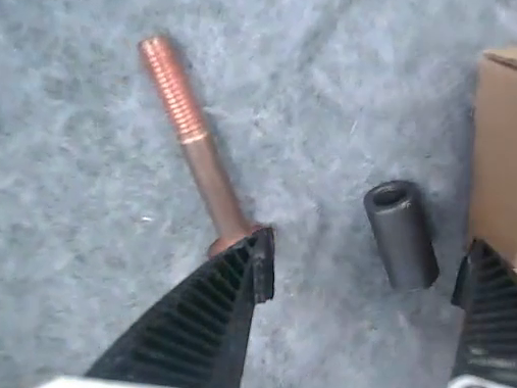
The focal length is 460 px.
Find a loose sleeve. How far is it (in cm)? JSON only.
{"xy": [402, 238], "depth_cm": 15.3}
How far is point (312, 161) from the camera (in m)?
0.16
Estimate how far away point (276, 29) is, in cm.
14.0
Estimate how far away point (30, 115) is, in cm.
14.0
